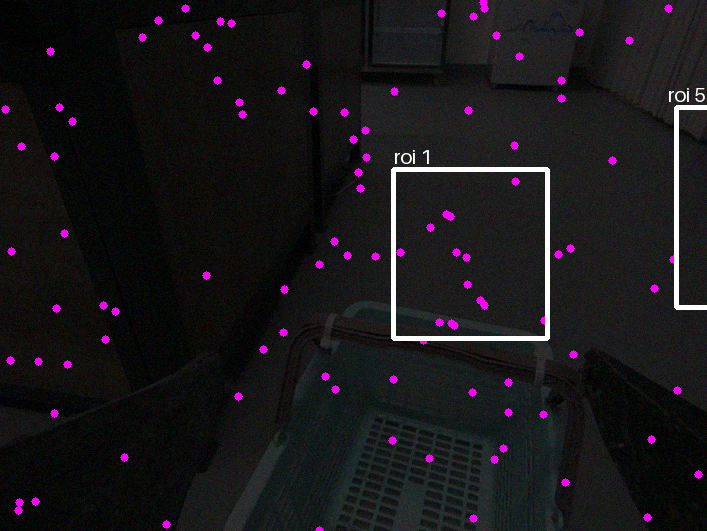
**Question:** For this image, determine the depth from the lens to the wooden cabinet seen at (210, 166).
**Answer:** Approx. 56.9 centimetres

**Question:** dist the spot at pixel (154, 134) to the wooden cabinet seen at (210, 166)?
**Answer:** Approx. 12.7 centimetres

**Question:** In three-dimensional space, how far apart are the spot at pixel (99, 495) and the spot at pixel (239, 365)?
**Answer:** Approx. 75.8 centimetres

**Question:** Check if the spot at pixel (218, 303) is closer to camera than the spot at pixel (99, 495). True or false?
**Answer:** False

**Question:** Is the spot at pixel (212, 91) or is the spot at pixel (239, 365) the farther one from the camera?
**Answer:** The spot at pixel (239, 365)

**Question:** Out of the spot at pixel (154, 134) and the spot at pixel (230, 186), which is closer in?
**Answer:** The spot at pixel (154, 134)

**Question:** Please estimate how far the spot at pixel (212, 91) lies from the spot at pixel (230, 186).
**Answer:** Approx. 13.1 centimetres

